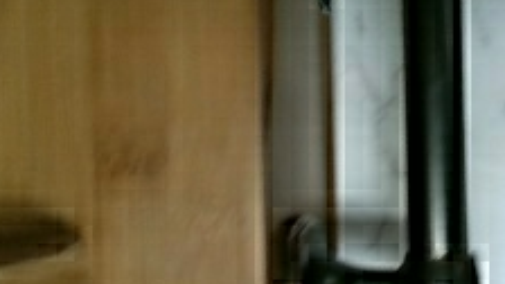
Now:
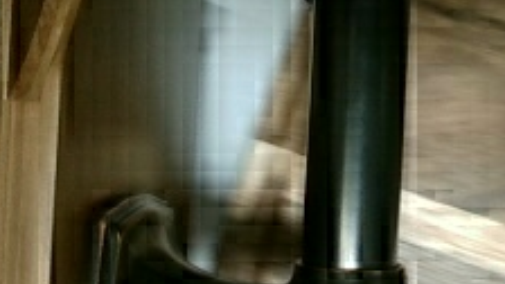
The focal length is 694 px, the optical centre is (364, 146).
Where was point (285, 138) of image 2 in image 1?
out of view
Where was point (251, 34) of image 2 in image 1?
out of view
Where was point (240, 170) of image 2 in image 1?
out of view
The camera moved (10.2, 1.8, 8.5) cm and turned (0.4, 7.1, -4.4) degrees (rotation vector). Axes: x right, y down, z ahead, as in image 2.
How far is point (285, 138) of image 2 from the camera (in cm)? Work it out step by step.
Match in image 1: out of view, so can't triangulate
Depth ~ 21.4 cm
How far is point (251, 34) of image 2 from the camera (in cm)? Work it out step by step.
Match in image 1: out of view, so can't triangulate
Depth ~ 22.9 cm
